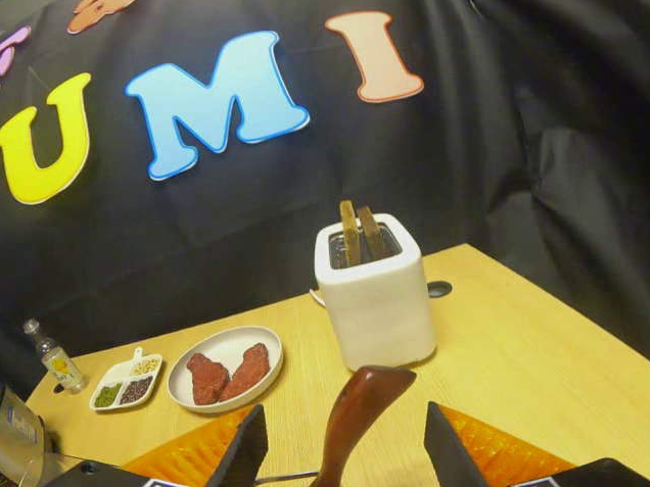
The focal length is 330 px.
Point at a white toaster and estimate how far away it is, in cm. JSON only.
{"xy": [374, 293], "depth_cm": 33.6}
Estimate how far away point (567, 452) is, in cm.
20.1
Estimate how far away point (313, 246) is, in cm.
70.2
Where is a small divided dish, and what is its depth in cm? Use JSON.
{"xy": [127, 381], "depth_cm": 47.4}
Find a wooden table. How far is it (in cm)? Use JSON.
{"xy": [566, 379], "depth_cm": 28.2}
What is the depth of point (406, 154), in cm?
67.1
